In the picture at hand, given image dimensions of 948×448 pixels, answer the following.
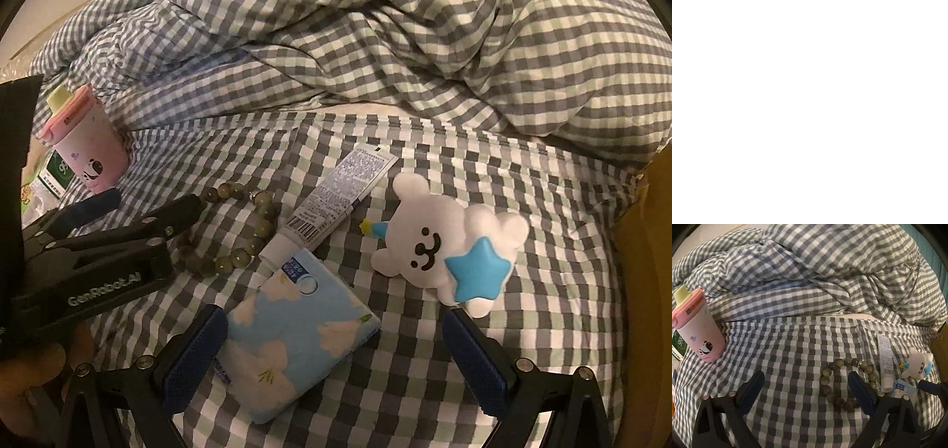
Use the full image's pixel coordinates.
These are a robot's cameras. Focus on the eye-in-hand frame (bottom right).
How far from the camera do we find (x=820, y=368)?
0.455 feet

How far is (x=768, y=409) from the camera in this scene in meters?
0.103

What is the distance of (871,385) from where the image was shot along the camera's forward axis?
11.5cm

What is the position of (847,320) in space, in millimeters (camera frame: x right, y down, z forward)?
(82, -44, 196)

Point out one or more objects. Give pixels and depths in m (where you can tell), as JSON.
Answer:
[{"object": "checked bedsheet", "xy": [793, 347], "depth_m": 0.160}, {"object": "green box", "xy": [679, 342]}, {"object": "pink panda cup", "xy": [697, 327]}, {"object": "bunched checked duvet", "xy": [810, 267], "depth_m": 0.136}, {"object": "white tube", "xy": [886, 362], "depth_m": 0.129}, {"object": "blue tissue pack", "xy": [903, 387]}]

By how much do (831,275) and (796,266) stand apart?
6.2 cm

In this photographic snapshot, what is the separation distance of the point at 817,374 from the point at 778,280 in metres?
0.181

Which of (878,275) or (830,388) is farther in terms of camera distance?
(878,275)

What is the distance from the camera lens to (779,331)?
185 millimetres

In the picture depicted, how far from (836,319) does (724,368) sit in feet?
0.751

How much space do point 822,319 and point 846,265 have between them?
0.114 metres

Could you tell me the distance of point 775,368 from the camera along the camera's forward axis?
14.0cm

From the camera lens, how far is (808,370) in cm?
13.7

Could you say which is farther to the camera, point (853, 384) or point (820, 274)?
point (820, 274)

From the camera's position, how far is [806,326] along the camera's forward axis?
188mm

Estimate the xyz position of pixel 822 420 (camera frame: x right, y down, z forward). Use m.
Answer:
(0.018, 0.087, 0.094)

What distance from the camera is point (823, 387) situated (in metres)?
0.120

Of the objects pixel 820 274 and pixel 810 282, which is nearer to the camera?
pixel 820 274
